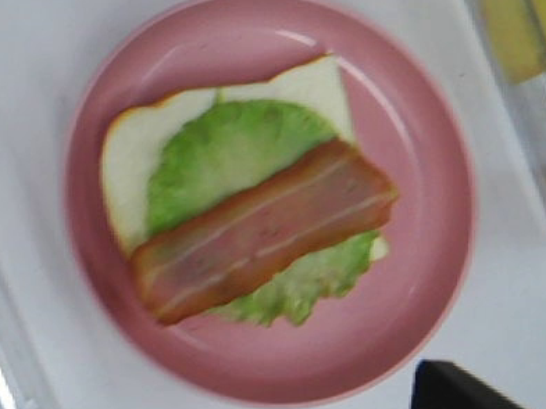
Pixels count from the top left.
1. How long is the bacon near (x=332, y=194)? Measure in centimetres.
Approx. 13.2 centimeters.
